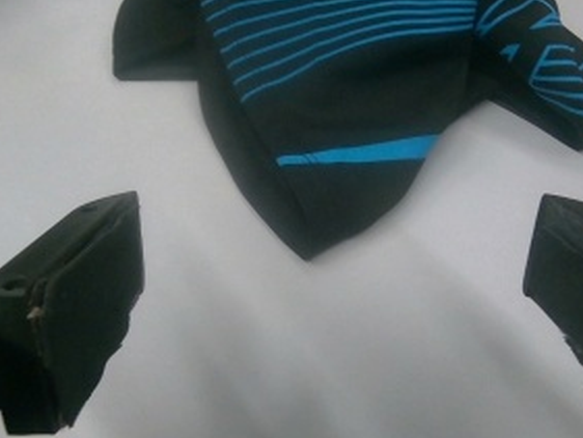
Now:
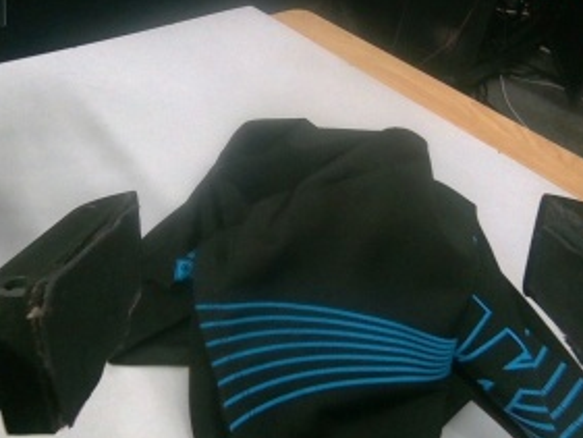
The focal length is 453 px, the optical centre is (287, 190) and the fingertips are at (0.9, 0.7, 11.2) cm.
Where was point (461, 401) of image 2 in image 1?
[483, 93]
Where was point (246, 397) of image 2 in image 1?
[257, 73]
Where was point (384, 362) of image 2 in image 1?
[402, 15]
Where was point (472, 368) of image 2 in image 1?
[494, 37]
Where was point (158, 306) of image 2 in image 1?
[163, 20]
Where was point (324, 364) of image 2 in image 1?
[338, 29]
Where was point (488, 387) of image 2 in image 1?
[512, 54]
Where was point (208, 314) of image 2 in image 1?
[213, 6]
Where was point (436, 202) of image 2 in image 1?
out of view
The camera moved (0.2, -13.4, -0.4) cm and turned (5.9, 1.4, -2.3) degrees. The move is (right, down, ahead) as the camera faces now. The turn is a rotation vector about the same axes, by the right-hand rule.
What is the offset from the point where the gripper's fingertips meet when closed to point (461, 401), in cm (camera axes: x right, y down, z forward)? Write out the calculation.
In image 1: (483, 93)
Lens distortion: small
With the camera's turn undone = (483, 93) rotated by (-5.9, -1.4, 2.3) degrees = (470, 149)
Parallax in y = 149 - 401 = -252 px
Pixels from centre = 149 - 190 = -41 px
Depth = (focal length · move down - pixels from centre · move ahead) / parallax = (453 · (-13.4) - (-41) · (-0.4)) / (-252) = (-6070.2 - 16.4) / (-252) = -6086.6 / (-252) = 24.2 cm
Right of the camera ≈ 9.4 cm
Down from the camera ≈ 11.4 cm
Offset = (right, down, depth) - fingertips = (9.4, 11.4, 24.2) - (0.9, 0.7, 11.2) = (8.5, 10.7, 13.0) cm
Would closing now pinch that exact spot? no
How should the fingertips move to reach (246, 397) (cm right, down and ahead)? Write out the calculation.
In image 1: (257, 73)
Lens distortion: small
With the camera's turn undone = (257, 73) rotated by (-5.9, -1.4, 2.3) degrees = (250, 120)
Parallax in y = 120 - 397 = -277 px
Pixels from centre = 120 - 190 = -70 px
Depth = (focal length · move down - pixels from centre · move ahead) / parallax = (453 · (-13.4) - (-70) · (-0.4)) / (-277) = (-6070.2 - 28) / (-277) = -6098.2 / (-277) = 22.0 cm
Right of the camera = (x - centre x) · depth / focal length = (246 - 287) · 22.0 / 453 = -2.0 cm
Down from the camera = (y - centre y) · depth / focal length = (397 - 190) · 22.0 / 453 = 10.1 cm
Offset = (right, down, depth) - fingertips = (-2.0, 10.1, 22.0) - (0.9, 0.7, 11.2) = (-2.9, 9.4, 10.8) cm
Would closing now pinch that exact spot? no
